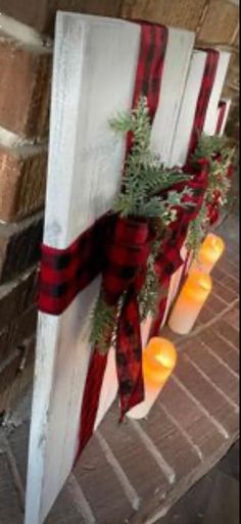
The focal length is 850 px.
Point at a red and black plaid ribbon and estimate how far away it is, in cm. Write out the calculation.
Position in the image: (130, 308)
Edges: (81, 449), (157, 27)
Apparent size = √((157 - 81)² + (449 - 27)²) = 429 px
Real size ≈ 46.1 cm
Distance = focal length × real size / apparent size = 850 × 46.1 / 429 = 91.3 cm
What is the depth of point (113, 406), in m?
1.211
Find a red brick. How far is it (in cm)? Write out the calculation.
Position in the image: (132, 455)
Edges: (108, 412), (154, 491)
Apparent size = √((154 - 108)² + (491 - 412)²) = 91 px
Real size ≈ 12.3 cm
Distance = focal length × real size / apparent size = 850 × 12.3 / 91 = 114.9 cm
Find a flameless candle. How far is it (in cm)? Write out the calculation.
Position in the image: (154, 373)
Edges: (140, 418), (165, 339)
Apparent size = √((165 - 140)² + (418 - 339)²) = 83 px
Real size ≈ 11.3 cm
Distance = focal length × real size / apparent size = 850 × 11.3 / 83 = 115.7 cm
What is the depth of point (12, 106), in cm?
80.7
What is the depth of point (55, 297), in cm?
81.9
